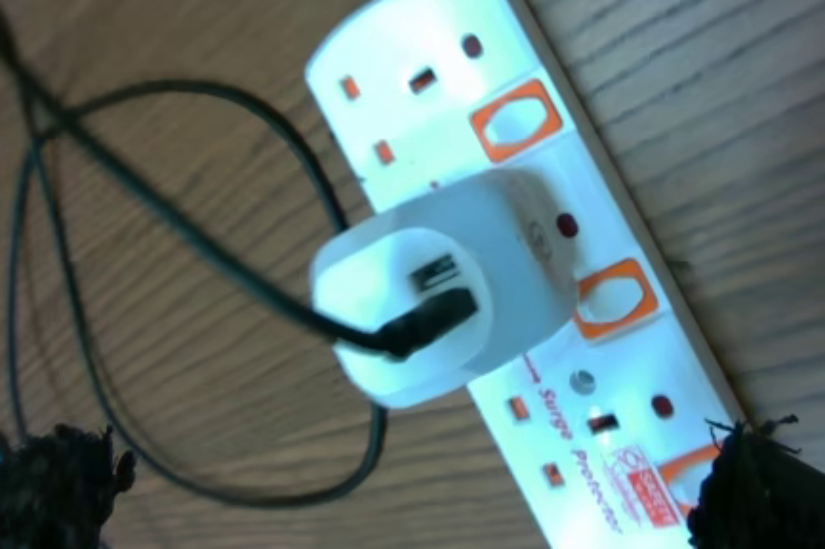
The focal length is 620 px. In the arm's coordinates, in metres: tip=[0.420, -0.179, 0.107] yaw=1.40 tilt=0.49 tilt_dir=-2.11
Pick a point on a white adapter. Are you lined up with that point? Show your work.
White adapter: pixel (465, 237)
Where the gripper would land: (524, 332)
Offset right in the picture ≈ -0.014 m
Offset up in the picture ≈ 0.022 m
Picture right, in the arm's axes = (cos(yaw), sin(yaw)) = (cos(1.40), sin(1.40)) = (0.170, 0.985)
Picture up, in the arm's axes = (-sin(yaw), cos(yaw)) = (-0.985, 0.170)
Move = offset right · picture right + offset up · picture up = -0.014 · (0.170, 0.985) + 0.022 · (-0.985, 0.170) = (-0.024, -0.010) m
Target = tip + move = (0.420, -0.179) + (-0.024, -0.010) = (0.396, -0.189) m
Distance to move = √((-0.024)² + (-0.010)²) = 0.026 m
Lined up (within 0.02 m)? 0.026 ≥ 0.02, so no
